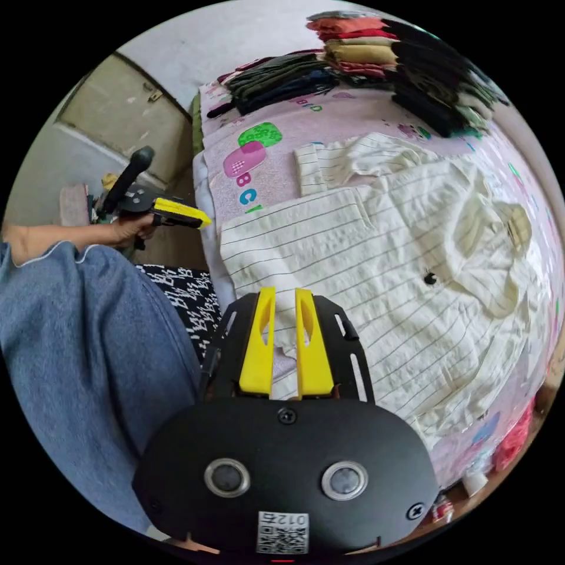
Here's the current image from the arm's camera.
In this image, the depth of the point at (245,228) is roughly 14.4 in.
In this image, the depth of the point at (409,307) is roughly 10.4 in.
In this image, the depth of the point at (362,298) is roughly 11.5 in.
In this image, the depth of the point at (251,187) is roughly 16.0 in.
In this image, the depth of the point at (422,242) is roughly 10.8 in.
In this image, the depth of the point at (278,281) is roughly 12.9 in.
